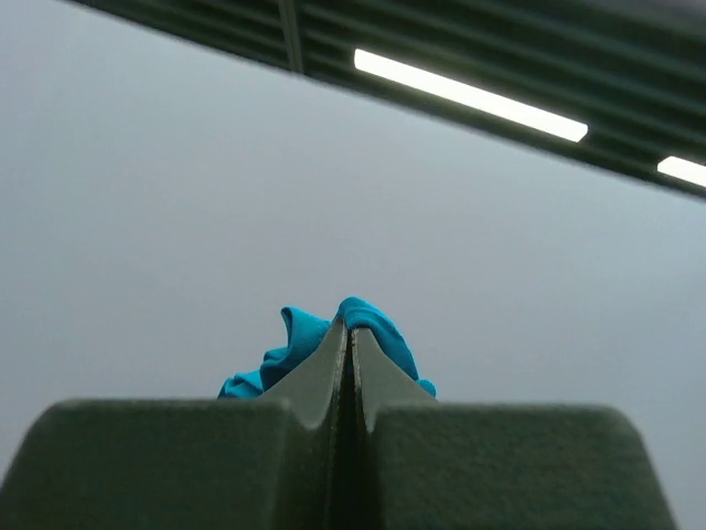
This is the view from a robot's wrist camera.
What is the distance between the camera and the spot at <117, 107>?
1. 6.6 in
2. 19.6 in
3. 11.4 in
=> 2
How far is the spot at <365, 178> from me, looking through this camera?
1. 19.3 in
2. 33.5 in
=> 1
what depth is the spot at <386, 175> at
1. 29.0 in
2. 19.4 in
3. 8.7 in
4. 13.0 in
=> 2
